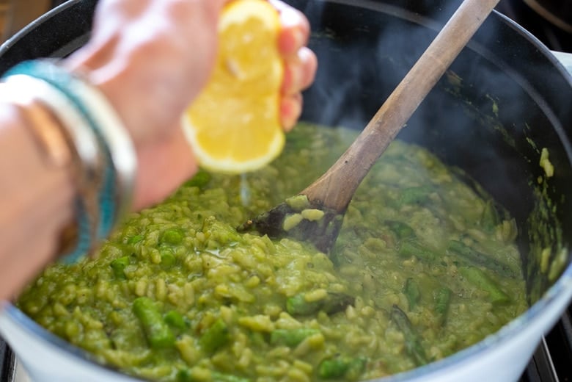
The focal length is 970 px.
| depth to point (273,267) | 48.8 centimeters |
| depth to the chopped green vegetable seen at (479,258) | 54.4 centimeters |
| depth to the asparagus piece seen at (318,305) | 47.3 centimeters |
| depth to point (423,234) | 55.4 centimeters |
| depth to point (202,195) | 56.1 centimeters |
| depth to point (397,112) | 51.1 centimeters |
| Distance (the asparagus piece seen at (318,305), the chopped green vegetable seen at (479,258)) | 11.8 centimeters |
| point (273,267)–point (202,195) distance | 9.2 centimeters |
